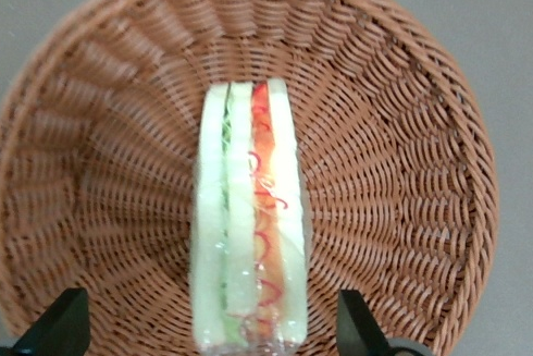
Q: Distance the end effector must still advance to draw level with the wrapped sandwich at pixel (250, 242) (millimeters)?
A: 22
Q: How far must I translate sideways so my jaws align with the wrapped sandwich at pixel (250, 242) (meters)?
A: 0.014 to the right
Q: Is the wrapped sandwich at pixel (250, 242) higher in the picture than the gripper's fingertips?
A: yes
